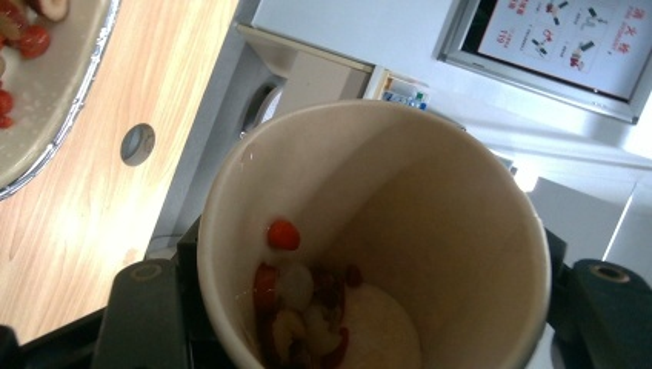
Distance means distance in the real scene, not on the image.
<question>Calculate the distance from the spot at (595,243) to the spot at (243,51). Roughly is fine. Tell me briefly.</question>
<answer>roughly 220 cm</answer>
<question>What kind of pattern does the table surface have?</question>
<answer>Light wood grain</answer>
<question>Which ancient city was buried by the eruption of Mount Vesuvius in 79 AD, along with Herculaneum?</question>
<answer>Pompeii</answer>
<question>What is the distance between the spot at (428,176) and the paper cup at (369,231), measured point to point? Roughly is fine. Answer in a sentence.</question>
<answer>It comes to 4 cm.</answer>
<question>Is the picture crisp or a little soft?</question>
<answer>A little soft</answer>
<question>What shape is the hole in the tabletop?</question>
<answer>Round</answer>
